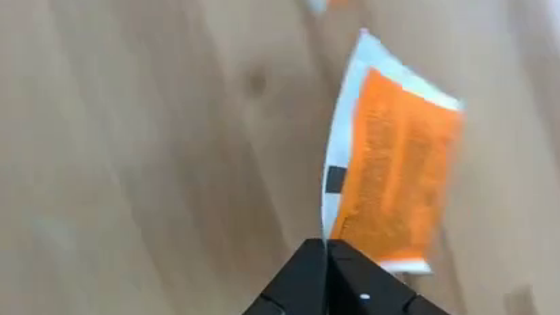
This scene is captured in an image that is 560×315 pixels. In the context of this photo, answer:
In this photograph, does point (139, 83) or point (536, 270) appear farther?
point (536, 270)

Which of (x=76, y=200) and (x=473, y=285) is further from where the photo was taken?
(x=473, y=285)

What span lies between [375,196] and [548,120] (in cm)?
8.8

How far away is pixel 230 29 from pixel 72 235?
0.085 metres

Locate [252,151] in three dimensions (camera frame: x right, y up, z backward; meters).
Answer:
(-0.009, 0.002, -0.153)

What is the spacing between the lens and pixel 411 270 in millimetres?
162

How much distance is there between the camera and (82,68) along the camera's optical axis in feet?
0.470

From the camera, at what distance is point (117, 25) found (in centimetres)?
14.6

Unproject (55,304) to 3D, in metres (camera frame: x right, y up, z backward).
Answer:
(-0.072, -0.047, -0.140)

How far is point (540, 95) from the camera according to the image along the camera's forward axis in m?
0.175

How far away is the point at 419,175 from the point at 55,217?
0.404 ft

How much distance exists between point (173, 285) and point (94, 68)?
0.075 meters

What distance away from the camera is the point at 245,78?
0.153m

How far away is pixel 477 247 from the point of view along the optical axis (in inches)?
6.66

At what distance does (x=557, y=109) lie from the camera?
0.177m

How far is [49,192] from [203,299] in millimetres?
60

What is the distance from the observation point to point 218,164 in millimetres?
151

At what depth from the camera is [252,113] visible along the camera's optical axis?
153 mm

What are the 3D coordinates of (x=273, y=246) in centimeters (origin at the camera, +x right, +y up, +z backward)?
(-0.2, -3.1, -15.4)

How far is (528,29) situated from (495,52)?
18mm

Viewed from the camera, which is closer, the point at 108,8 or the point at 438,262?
the point at 108,8
